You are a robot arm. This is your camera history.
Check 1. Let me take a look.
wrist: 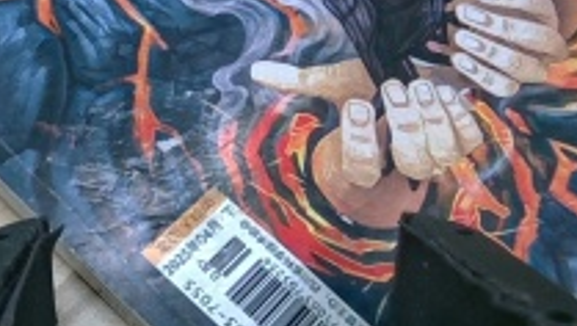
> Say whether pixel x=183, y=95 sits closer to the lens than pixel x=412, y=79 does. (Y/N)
Y
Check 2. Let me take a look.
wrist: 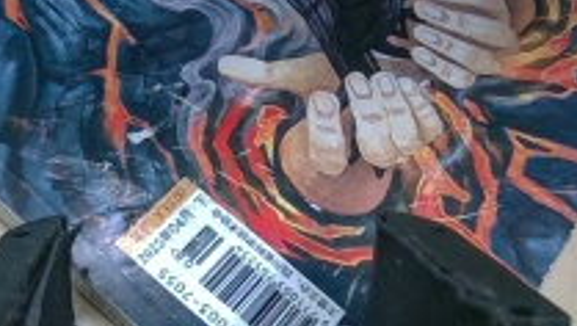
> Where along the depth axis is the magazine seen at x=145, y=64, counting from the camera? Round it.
roughly 0.13 m
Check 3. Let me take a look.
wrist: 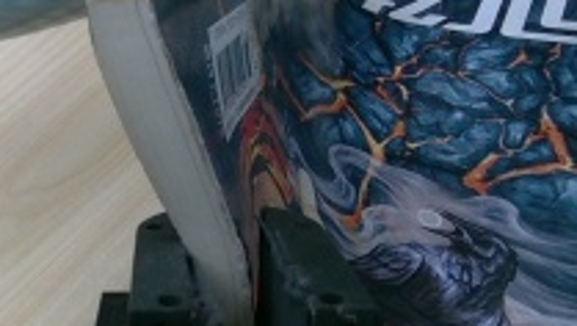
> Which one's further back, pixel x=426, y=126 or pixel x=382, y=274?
pixel x=426, y=126
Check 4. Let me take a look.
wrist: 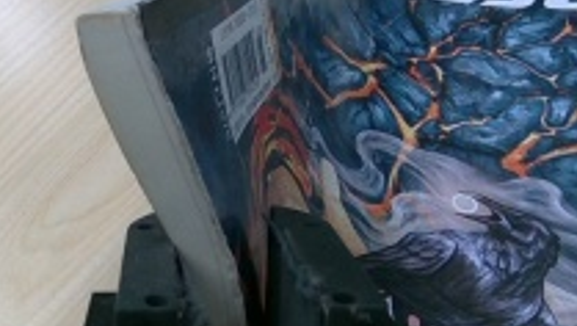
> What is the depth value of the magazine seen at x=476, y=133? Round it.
roughly 0.21 m
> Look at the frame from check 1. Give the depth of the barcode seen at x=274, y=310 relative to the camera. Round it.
roughly 0.10 m
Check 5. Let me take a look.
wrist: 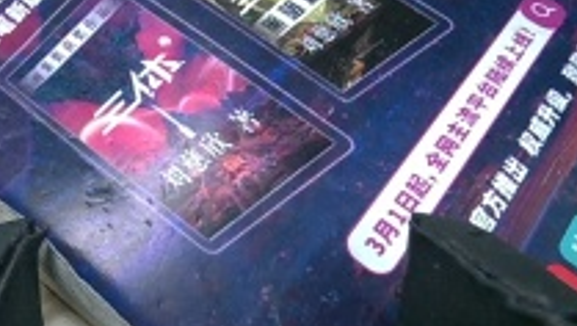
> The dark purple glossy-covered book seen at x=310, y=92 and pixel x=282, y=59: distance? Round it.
roughly 0.01 m
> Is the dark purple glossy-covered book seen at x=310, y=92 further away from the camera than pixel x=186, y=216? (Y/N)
Y
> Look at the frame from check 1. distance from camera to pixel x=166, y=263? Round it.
roughly 0.10 m
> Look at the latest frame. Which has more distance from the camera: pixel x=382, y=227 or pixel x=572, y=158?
pixel x=572, y=158
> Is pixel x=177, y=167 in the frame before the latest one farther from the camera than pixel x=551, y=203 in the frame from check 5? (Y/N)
N
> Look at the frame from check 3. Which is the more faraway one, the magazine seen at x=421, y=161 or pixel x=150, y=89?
the magazine seen at x=421, y=161
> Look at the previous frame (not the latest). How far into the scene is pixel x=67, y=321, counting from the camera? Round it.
roughly 0.19 m
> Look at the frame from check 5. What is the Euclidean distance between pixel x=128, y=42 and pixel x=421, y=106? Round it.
roughly 0.06 m
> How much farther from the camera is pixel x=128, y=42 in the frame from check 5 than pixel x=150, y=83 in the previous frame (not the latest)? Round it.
0.03 m
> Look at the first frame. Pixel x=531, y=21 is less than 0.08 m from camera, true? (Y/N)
N
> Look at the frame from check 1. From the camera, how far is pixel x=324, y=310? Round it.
roughly 0.10 m
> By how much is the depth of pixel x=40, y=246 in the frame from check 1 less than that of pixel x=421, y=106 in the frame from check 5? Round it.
0.05 m
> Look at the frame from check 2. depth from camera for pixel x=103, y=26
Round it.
roughly 0.13 m
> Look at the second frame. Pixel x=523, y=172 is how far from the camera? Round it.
roughly 0.15 m
